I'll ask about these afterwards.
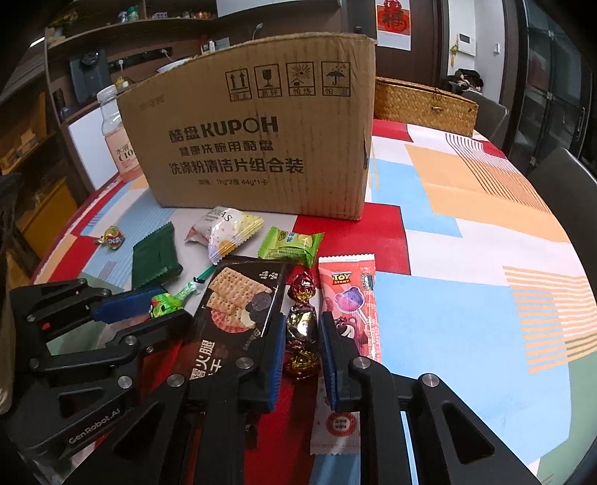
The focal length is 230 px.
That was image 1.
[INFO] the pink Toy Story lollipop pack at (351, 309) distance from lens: 130 mm.
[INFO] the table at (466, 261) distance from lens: 159 mm.
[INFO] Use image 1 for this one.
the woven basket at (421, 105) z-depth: 359 mm.
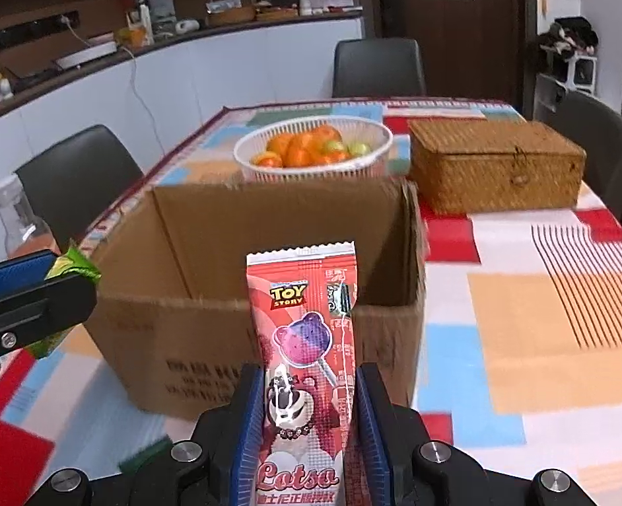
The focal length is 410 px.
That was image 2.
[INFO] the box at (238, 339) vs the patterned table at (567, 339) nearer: The box.
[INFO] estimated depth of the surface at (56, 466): 277 mm.
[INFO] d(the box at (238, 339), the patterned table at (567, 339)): 321 mm.
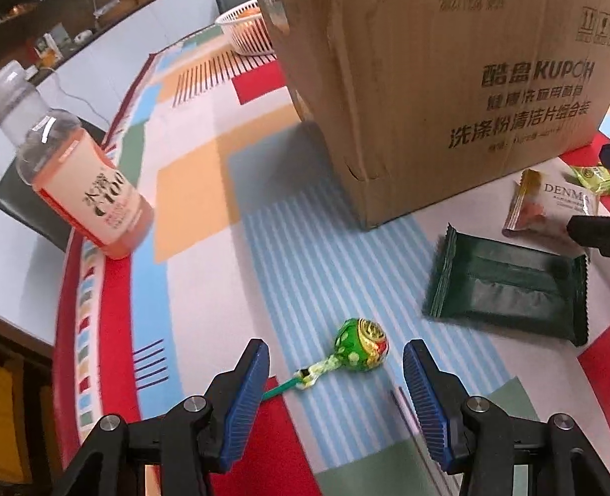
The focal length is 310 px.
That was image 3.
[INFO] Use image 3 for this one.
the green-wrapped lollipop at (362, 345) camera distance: 123 mm.
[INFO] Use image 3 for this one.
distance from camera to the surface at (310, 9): 81 mm.
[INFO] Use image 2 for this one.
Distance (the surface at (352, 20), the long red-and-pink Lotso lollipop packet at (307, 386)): 1976 mm.
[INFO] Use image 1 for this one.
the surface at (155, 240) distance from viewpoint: 191 mm.
